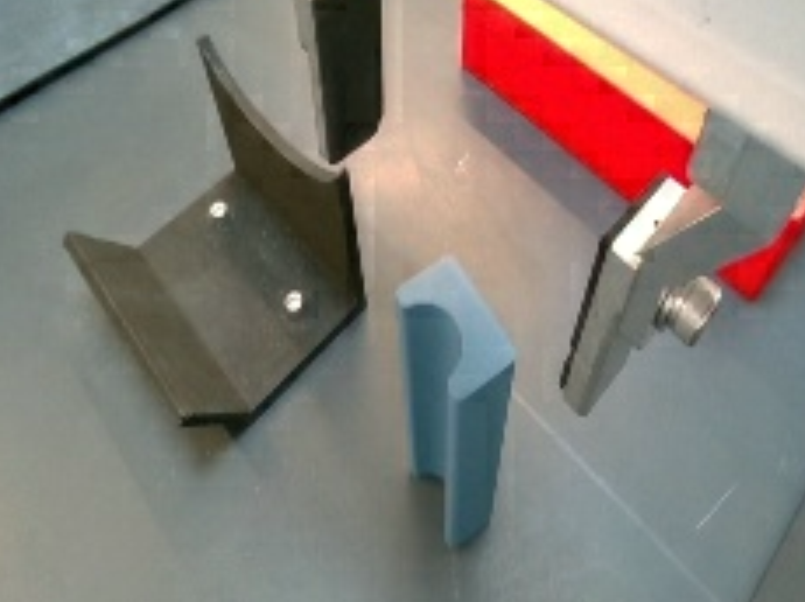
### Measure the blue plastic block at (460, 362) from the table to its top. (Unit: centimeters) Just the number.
10.0

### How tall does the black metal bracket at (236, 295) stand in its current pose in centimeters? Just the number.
6.3

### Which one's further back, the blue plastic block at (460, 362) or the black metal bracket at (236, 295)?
black metal bracket

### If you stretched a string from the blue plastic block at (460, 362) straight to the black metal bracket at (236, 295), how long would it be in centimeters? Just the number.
17.8

